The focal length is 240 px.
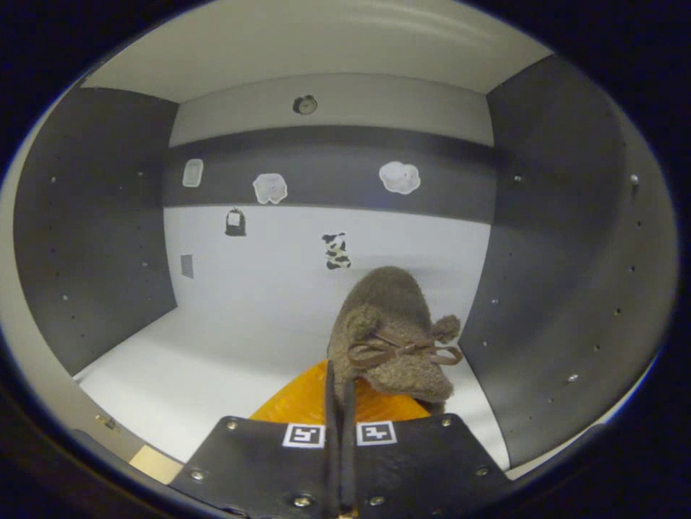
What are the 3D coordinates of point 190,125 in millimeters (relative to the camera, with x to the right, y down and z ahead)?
(-238, -241, 243)

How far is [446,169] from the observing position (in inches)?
9.58

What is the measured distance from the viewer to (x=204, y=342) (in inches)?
10.42

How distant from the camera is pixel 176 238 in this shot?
11.73 inches

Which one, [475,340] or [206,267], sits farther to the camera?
[206,267]

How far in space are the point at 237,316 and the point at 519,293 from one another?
0.379 meters

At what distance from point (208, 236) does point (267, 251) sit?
0.099 meters

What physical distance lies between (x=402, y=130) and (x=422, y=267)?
19.6 cm

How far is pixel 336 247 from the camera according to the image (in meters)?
0.284

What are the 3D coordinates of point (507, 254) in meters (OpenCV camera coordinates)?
(0.181, -0.008, 0.215)

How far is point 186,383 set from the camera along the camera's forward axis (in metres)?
0.184

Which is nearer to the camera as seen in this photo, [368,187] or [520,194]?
[520,194]

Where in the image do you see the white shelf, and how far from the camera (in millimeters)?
(220,361), 238 millimeters

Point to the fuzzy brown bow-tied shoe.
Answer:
[393,331]

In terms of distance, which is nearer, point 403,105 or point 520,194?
point 520,194

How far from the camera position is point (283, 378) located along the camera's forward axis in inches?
9.27

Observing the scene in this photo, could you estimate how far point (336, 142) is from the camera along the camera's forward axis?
247mm

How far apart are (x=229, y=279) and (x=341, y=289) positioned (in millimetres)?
167

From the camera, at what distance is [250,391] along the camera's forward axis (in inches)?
8.10
